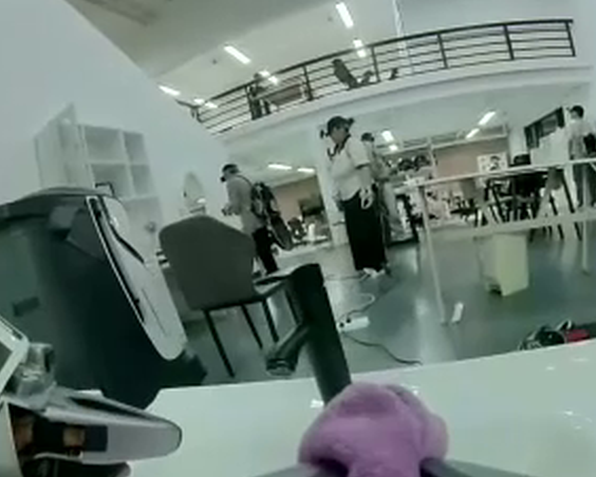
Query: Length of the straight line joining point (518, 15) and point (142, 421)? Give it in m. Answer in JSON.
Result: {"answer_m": 6.11}
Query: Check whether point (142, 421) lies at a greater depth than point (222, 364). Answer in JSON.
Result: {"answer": false}
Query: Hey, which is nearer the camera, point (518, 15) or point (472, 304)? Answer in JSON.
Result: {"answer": "point (472, 304)"}
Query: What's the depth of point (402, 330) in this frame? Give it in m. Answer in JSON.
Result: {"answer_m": 1.51}
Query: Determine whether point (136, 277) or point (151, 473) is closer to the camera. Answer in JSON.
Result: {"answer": "point (151, 473)"}
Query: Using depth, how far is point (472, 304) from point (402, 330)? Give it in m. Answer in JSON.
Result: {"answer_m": 0.44}
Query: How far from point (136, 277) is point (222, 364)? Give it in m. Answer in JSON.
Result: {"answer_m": 0.71}
